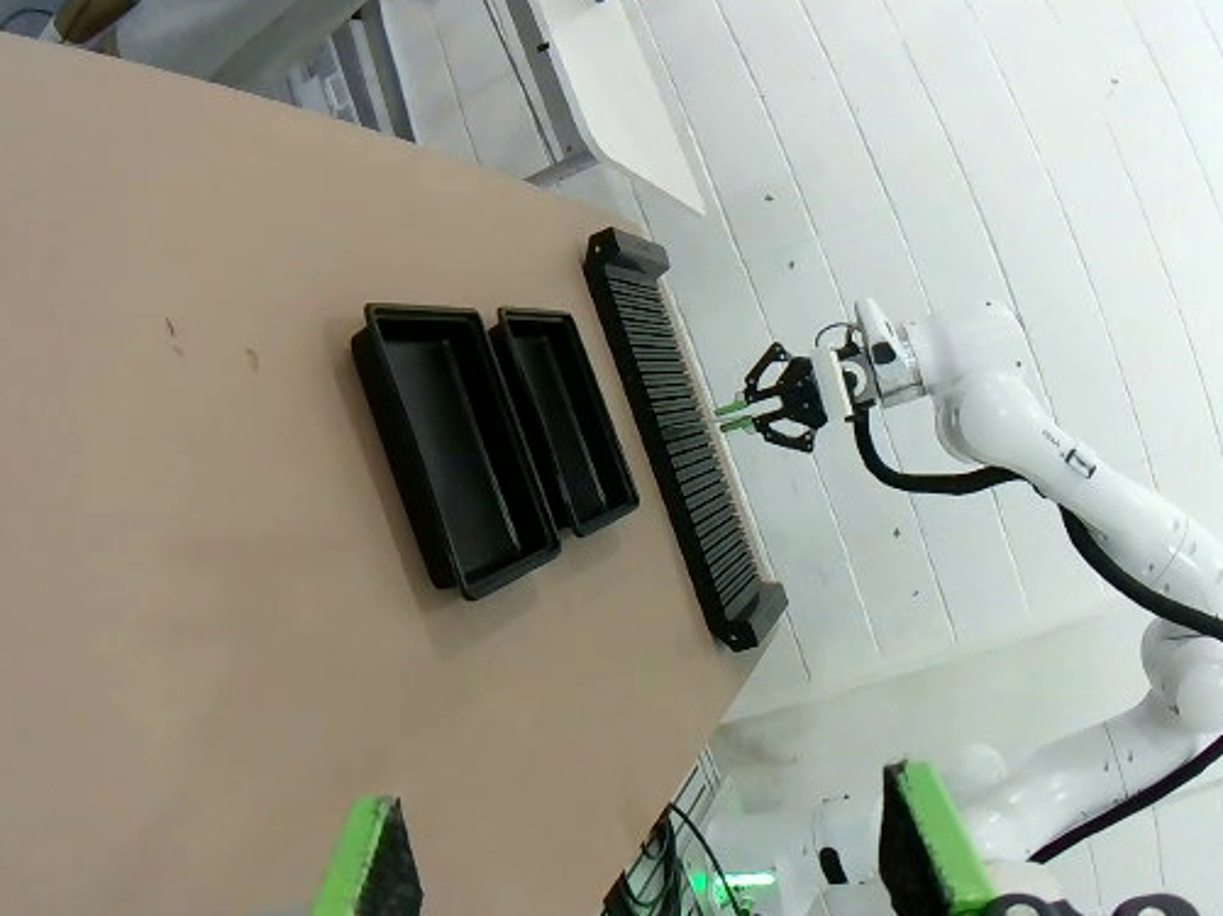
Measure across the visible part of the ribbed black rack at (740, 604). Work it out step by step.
True span ≈ 47.1 cm
Edges: (612, 230), (758, 642)
Span in the image = √((758 − 612)² + (642 − 230)²) = 437 px
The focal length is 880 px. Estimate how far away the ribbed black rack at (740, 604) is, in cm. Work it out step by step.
Distance = focal length × true span ÷ span in the image = 880 × 47.1 ÷ 437 = 94.8 cm
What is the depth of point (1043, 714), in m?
1.99
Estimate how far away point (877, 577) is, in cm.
210.3
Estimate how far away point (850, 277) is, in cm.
198.0
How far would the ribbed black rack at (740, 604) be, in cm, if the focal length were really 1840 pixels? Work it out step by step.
Distance = focal length × true span ÷ span in the image = 1840 × 47.1 ÷ 437 = 198.3 cm
